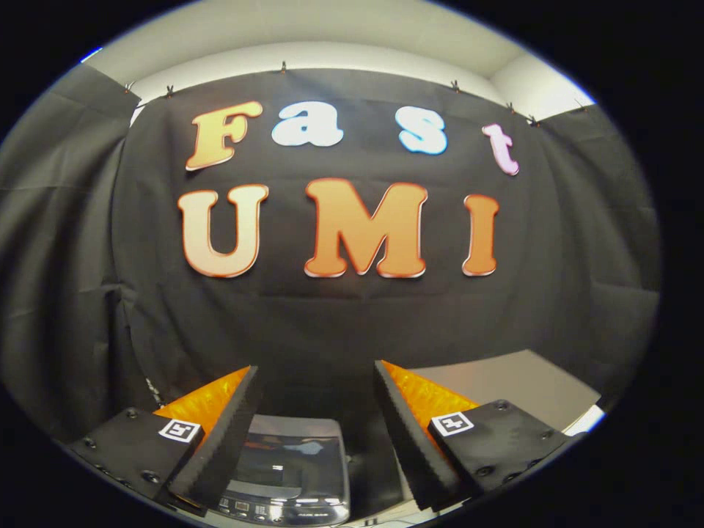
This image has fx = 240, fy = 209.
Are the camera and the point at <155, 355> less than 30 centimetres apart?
no
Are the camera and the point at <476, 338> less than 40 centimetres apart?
no
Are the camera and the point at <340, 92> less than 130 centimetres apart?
yes
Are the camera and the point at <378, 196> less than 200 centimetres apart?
yes
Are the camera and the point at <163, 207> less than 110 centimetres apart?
yes
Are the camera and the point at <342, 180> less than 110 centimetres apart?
yes
